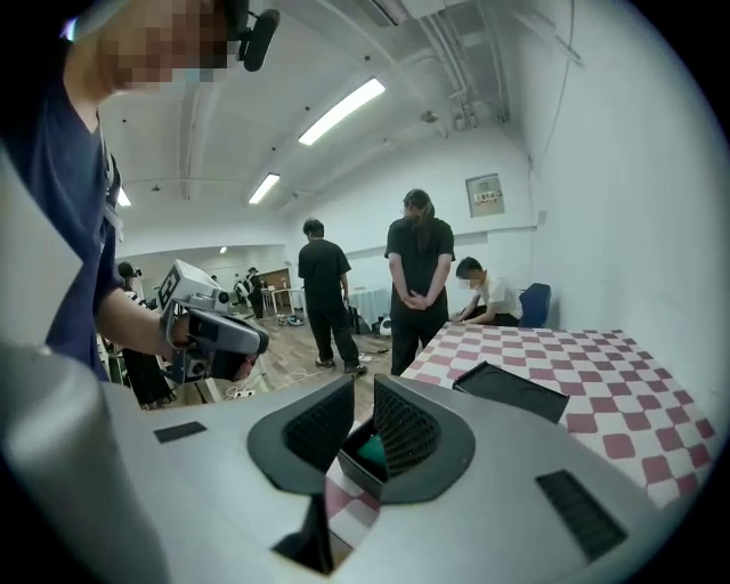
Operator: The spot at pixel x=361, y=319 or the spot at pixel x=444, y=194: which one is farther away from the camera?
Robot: The spot at pixel x=361, y=319.
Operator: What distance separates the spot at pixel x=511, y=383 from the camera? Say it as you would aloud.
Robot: One foot.
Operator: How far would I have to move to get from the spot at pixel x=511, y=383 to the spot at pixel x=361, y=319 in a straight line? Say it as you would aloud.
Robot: Nine feet.
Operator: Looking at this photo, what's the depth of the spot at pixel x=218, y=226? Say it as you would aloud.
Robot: Eleven feet.
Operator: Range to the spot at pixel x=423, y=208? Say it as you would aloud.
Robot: Three feet.
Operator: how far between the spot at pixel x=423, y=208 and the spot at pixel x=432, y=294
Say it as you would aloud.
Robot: Two feet.
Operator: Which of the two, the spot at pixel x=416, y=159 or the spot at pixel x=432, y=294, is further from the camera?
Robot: The spot at pixel x=416, y=159.
